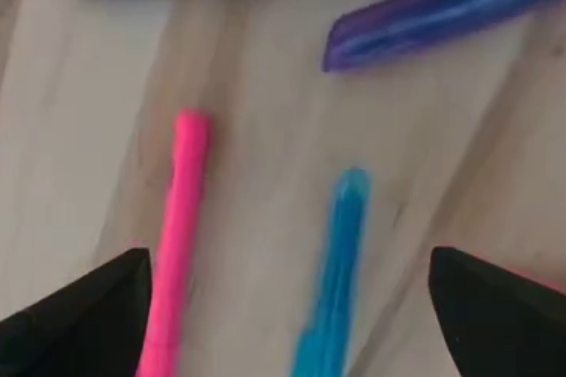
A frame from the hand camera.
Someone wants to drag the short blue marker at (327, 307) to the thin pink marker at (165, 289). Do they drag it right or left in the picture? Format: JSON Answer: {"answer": "left"}
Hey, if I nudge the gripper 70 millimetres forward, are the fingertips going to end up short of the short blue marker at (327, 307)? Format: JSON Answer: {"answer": false}
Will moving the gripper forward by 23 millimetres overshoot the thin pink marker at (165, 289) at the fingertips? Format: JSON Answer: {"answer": false}
